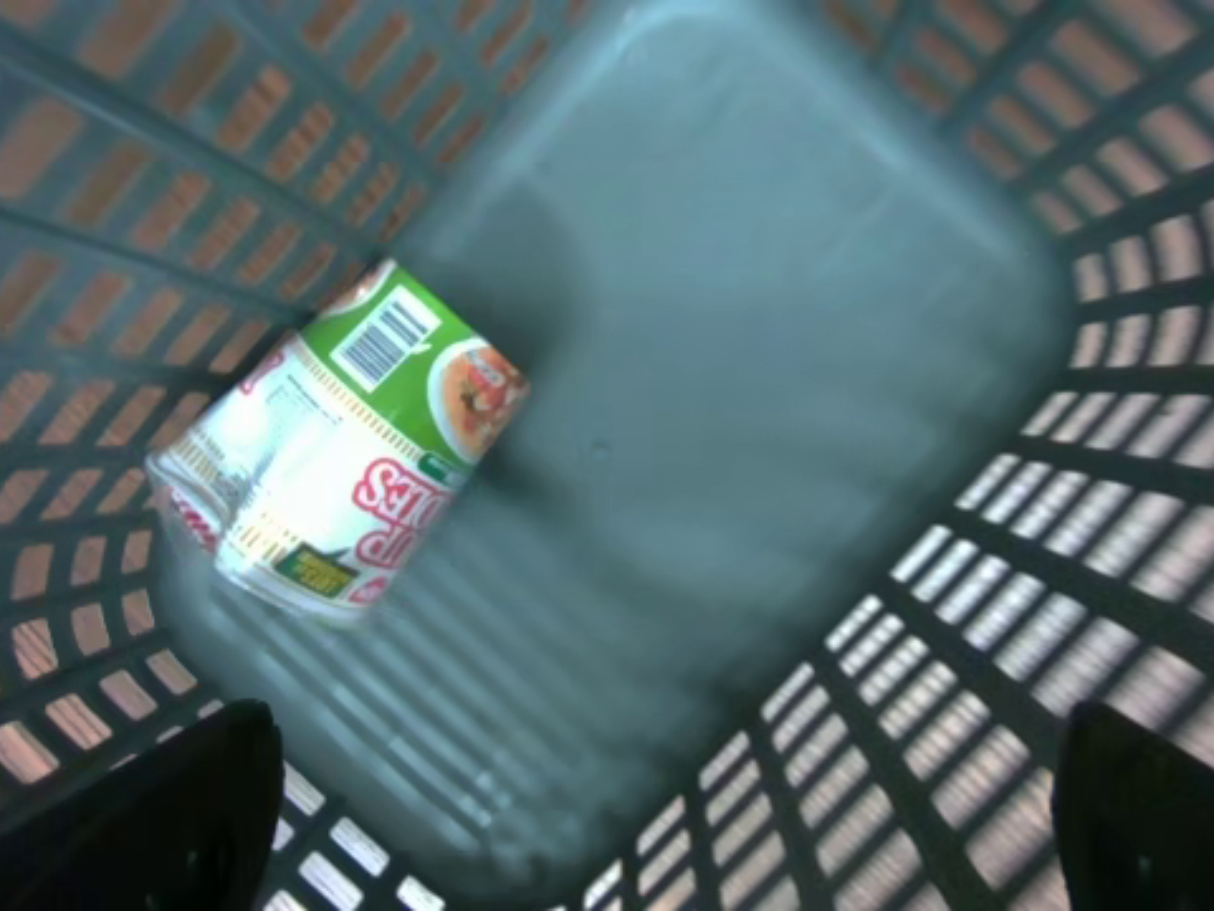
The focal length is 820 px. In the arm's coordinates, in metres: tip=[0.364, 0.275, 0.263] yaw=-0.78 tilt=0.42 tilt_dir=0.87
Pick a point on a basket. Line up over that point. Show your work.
Basket: pixel (959, 282)
Where the gripper would land: (674, 521)
Offset right in the picture: about 0.113 m
Offset up in the picture: about 0.096 m
Picture right, in the arm's axes = (cos(yaw), sin(yaw)) = (cos(-0.78), sin(-0.78)) = (0.711, -0.703)
Picture up, in the arm's axes = (-sin(yaw), cos(yaw)) = (0.703, 0.711)
Move = offset right * picture right + offset up * picture up = 0.113 * (0.711, -0.703) + 0.096 * (0.703, 0.711) = (0.148, -0.011) m
Target = tip + move = (0.364, 0.275) + (0.148, -0.011) = (0.512, 0.264) m
Length of the move = sqrt(0.148^2 + (-0.011)^2) = 0.148 m
Lined up already (within 0.02 m)? 0.148 >= 0.02, so no
